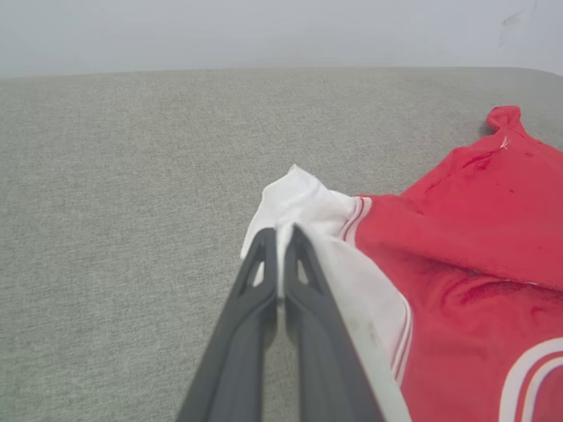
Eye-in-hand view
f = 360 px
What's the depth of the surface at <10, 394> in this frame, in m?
0.169
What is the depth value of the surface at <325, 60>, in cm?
68.3
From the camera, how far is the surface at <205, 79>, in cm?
40.3
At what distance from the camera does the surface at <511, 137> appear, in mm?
350
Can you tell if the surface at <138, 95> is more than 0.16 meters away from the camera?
Yes.
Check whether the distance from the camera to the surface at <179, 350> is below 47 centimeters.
Yes.
